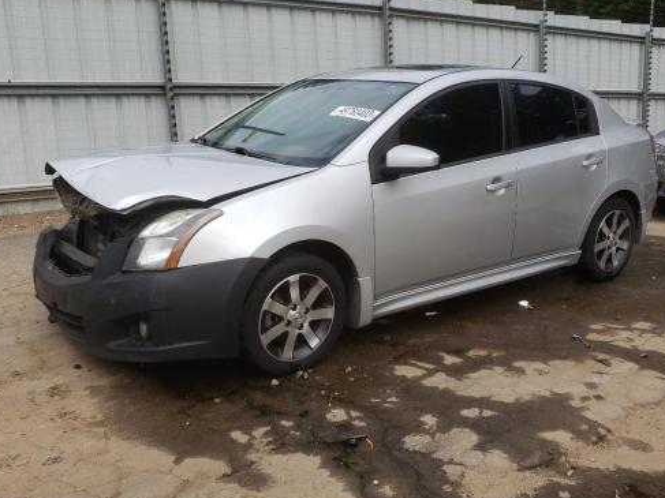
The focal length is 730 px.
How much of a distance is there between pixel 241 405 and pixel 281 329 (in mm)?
433

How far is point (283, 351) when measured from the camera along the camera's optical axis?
3.68 meters

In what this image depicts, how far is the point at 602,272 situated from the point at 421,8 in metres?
6.06

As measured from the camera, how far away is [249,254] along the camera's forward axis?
11.1ft

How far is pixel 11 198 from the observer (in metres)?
7.50

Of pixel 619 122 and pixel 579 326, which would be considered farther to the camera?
pixel 619 122

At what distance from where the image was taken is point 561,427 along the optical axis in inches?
127

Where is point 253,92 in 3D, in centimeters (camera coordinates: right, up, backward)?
(-96, 191, -881)

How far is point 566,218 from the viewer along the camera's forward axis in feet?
16.3

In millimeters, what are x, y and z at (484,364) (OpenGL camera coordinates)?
(824, -631, -3949)

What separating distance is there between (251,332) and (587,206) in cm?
280

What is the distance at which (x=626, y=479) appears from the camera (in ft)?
9.26

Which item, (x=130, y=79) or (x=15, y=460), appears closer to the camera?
(x=15, y=460)

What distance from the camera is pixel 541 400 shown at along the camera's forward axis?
3502mm

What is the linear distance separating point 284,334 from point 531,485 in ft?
4.69

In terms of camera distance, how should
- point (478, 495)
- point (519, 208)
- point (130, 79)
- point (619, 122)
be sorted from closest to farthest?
point (478, 495) < point (519, 208) < point (619, 122) < point (130, 79)

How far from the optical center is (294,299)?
3644mm

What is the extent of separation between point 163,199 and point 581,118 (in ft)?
10.6

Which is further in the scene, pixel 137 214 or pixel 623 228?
pixel 623 228

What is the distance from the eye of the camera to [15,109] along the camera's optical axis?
24.2 ft

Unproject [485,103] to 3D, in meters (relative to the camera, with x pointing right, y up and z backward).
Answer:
(0.96, 0.92, -4.56)

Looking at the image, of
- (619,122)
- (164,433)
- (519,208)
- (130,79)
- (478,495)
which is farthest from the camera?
(130,79)

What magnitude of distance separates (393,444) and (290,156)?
172cm
